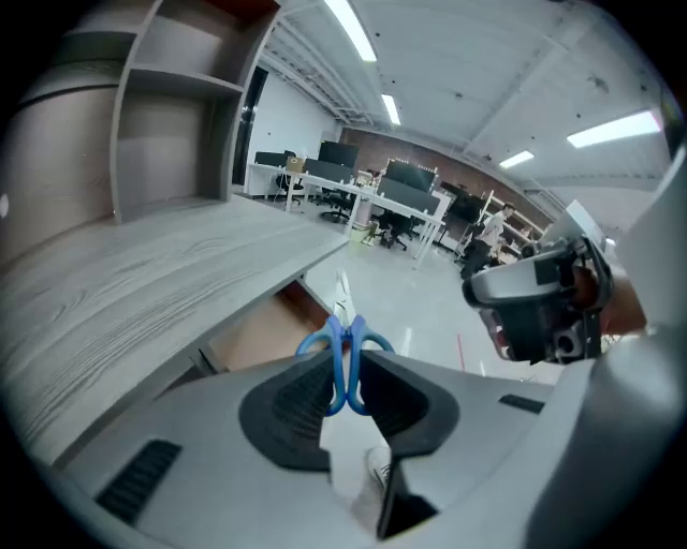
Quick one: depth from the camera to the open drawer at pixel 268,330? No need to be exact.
Around 22 centimetres.
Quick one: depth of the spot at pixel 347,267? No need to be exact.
Around 183 centimetres.
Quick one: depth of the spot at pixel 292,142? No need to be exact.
Around 299 centimetres.
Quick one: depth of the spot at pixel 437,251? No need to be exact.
Around 365 centimetres.
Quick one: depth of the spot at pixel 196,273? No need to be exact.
Around 12 centimetres.
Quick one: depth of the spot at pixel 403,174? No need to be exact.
Around 181 centimetres.
